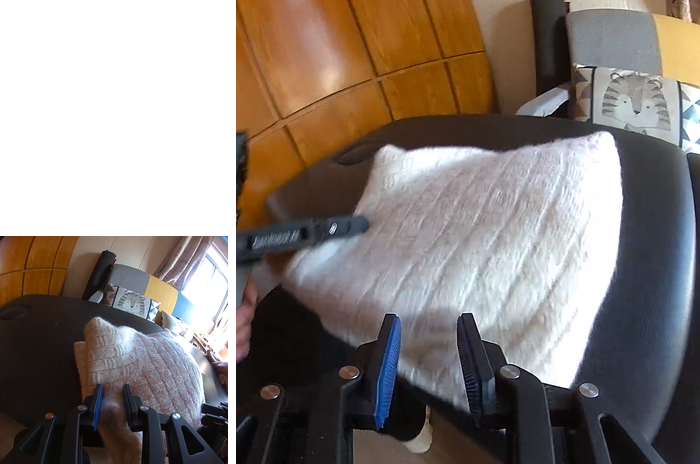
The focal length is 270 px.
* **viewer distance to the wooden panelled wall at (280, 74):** 55.3 cm
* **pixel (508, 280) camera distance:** 14.0 cm
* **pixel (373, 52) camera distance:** 78.6 cm
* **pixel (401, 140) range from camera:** 60.3 cm
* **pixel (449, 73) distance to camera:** 111.8 cm
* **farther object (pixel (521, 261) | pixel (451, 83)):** Pixel (451, 83)
